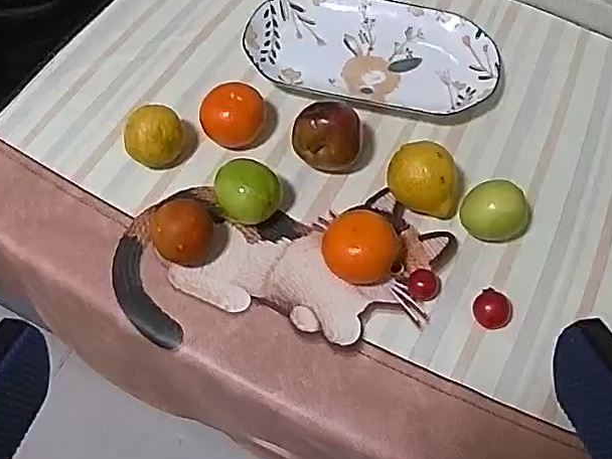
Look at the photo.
Question: To wedge a folded napkin into the gap between the dark red apple and the yellow citrus, which side of the dark red apple should it go against, from the camera's view: left or right?
(A) left
(B) right
Answer: B

Question: Suppose two grippers wait at opposite side edges of the image. Which one, left or right, has the longer reach to the yellow citrus?
(A) left
(B) right
Answer: A

